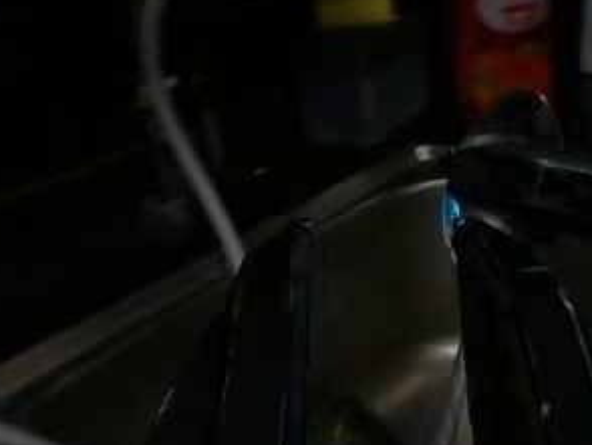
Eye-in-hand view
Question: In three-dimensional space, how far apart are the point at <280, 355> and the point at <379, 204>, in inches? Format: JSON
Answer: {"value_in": 26}

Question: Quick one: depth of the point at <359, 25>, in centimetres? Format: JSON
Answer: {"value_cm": 74}

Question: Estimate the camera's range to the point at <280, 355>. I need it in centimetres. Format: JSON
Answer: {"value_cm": 8}

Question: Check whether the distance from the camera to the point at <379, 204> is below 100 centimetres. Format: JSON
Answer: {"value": true}

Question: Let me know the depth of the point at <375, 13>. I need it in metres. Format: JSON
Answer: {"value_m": 0.74}

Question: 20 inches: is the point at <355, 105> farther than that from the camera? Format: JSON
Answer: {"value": true}

